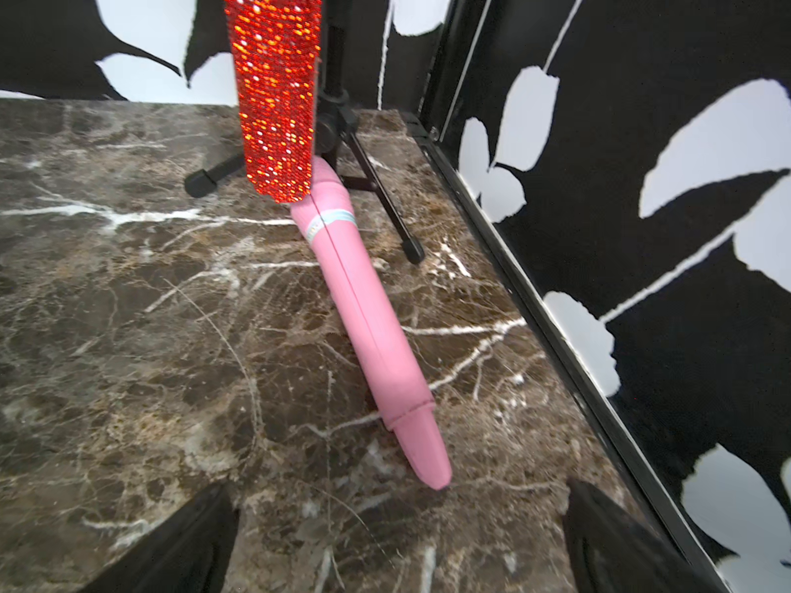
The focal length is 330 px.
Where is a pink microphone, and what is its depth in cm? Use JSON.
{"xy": [322, 215], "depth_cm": 23.4}
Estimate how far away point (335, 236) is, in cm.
22.8
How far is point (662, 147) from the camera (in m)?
0.24
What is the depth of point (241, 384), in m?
0.20
